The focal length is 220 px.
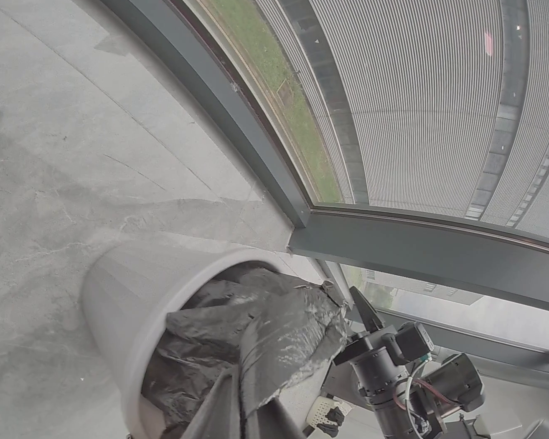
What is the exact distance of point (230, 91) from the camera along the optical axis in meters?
0.388

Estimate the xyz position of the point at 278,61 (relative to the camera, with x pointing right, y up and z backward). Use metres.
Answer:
(0.016, 0.285, -0.354)

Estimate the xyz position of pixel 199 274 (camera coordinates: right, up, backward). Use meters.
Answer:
(-0.049, -0.035, -0.132)

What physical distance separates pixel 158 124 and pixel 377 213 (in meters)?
0.619

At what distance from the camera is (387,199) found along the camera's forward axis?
1.976 feet

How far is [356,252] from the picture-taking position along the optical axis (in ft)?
2.048

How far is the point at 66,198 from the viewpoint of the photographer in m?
0.208

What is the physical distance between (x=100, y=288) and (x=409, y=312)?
1.802m

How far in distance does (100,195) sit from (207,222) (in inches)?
8.43

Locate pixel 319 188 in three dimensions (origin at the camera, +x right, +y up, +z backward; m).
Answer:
(0.139, 0.096, -0.675)

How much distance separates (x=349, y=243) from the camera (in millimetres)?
646

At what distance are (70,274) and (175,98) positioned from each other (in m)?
0.330

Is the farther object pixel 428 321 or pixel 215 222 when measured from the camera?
pixel 428 321

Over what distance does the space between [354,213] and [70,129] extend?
2.319 feet

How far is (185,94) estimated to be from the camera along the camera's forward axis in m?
0.349

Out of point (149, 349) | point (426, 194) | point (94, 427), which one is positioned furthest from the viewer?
point (426, 194)

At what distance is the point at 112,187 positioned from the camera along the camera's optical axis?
263 millimetres

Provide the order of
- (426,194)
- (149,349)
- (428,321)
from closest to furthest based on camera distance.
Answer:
(149,349) < (426,194) < (428,321)

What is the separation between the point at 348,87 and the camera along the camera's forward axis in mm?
364

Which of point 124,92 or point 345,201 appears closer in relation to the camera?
point 124,92

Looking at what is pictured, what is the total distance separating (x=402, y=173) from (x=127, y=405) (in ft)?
2.042

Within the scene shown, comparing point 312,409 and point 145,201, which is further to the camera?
point 312,409

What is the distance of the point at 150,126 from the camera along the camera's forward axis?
0.304 metres
